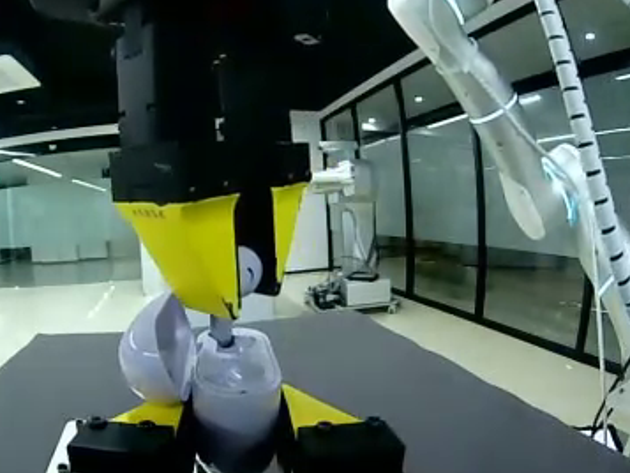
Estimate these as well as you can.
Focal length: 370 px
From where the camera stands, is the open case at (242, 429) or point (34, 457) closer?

The open case at (242, 429) is closest.

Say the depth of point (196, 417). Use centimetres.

I'd say 9.4 cm.

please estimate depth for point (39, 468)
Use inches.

Maybe 8.4 in.

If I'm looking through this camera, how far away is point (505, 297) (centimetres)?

Close to 252.7 cm.

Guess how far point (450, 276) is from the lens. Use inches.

Around 121.1 in.

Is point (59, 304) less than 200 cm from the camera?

No

